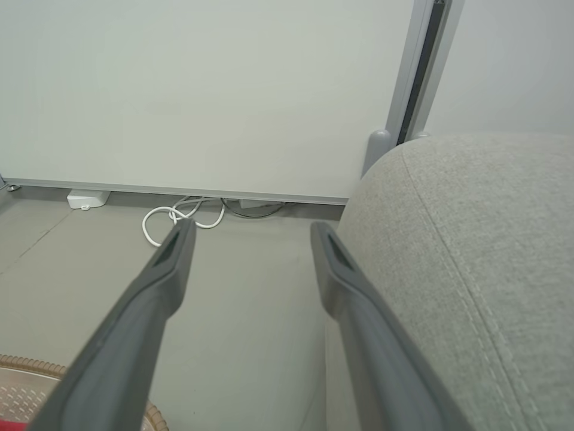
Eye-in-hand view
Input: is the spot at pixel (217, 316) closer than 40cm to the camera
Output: No
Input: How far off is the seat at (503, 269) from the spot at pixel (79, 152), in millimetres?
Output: Around 792mm
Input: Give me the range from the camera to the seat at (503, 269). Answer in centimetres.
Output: Around 15.2cm
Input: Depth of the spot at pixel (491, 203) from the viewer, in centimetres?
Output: Around 19.2cm
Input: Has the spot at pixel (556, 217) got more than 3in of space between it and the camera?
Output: Yes
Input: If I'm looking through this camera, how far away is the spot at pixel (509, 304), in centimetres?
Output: Around 13.8cm
